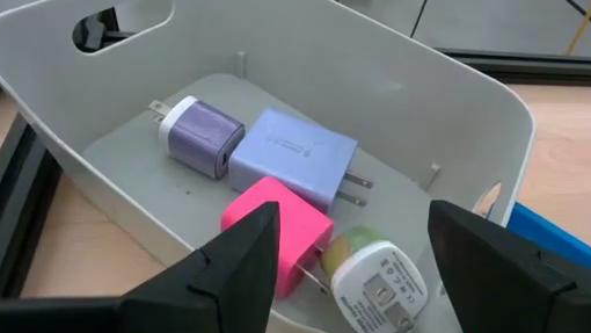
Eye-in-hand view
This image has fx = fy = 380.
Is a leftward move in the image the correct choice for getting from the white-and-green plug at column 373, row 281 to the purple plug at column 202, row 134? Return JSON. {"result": "yes"}
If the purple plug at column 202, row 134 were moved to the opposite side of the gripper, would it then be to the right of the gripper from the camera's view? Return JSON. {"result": "yes"}
